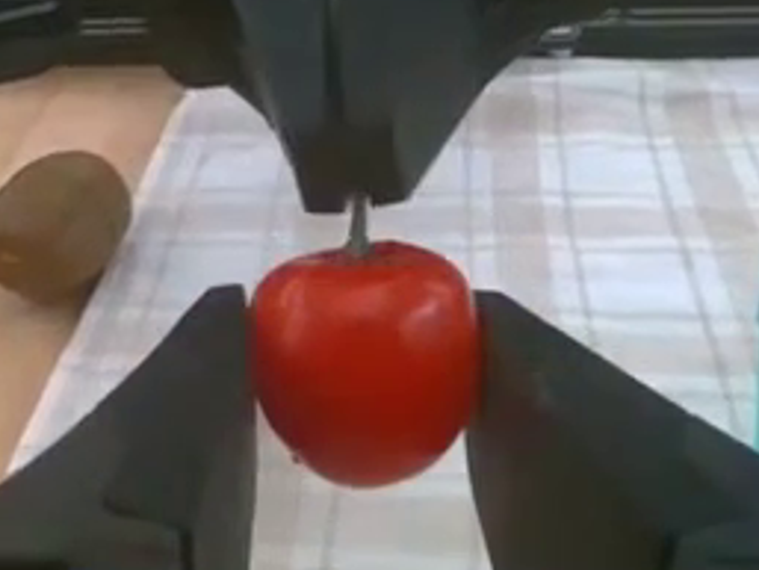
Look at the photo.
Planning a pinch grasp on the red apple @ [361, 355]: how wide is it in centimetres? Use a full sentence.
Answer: The estimated width of the red apple @ [361, 355] is 2.3 centimeters.
